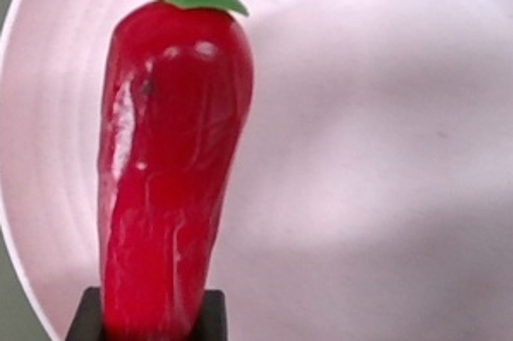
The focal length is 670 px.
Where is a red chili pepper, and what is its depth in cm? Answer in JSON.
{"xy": [179, 71], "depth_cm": 11.8}
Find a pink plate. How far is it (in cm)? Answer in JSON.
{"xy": [481, 220], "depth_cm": 17.9}
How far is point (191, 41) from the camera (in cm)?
11.8
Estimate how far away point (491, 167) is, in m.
0.177
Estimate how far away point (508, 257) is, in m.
0.177
